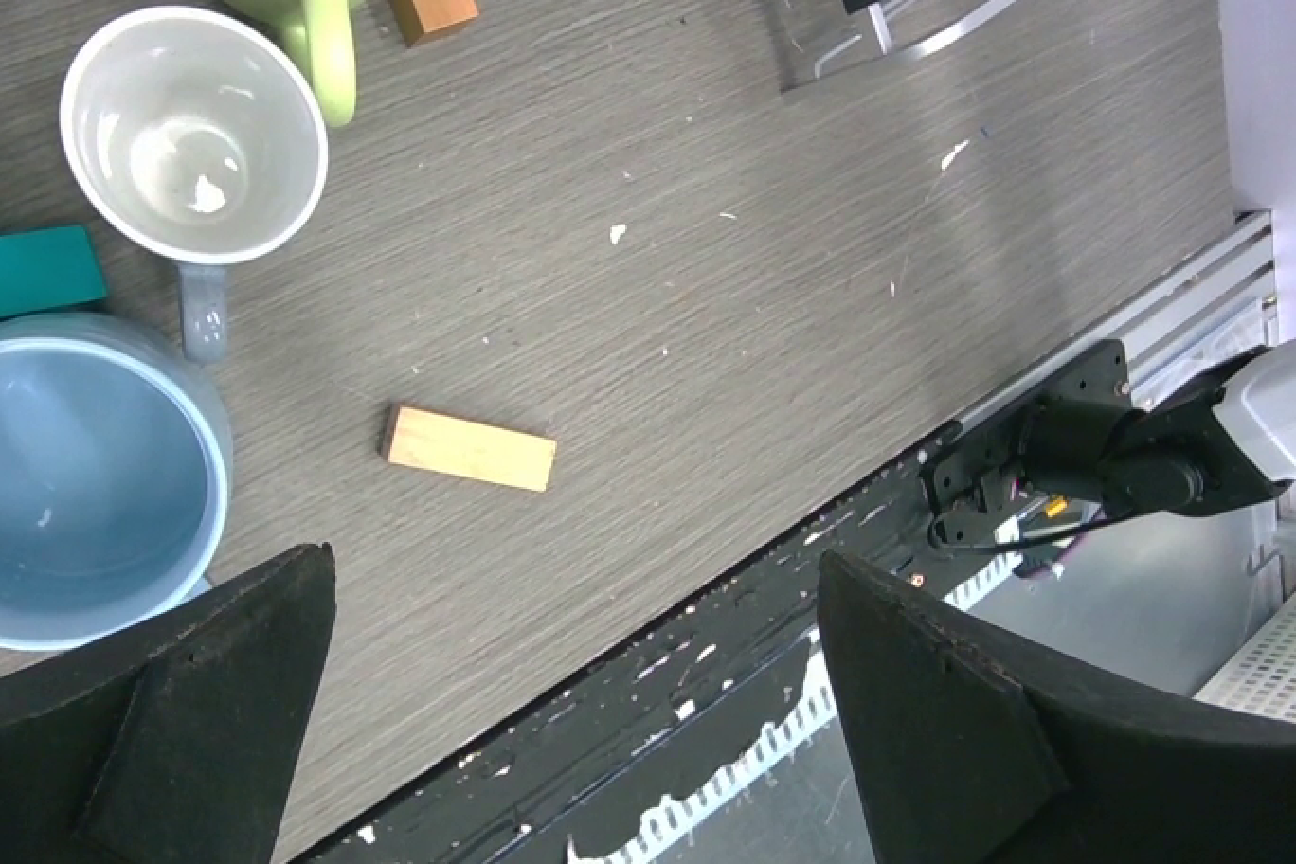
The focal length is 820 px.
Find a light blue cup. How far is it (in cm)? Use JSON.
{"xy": [40, 484], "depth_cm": 29.3}
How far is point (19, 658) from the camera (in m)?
0.305
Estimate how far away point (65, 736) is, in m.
0.072
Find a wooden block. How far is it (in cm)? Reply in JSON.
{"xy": [470, 448], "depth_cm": 35.9}
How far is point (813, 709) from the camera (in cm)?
50.2
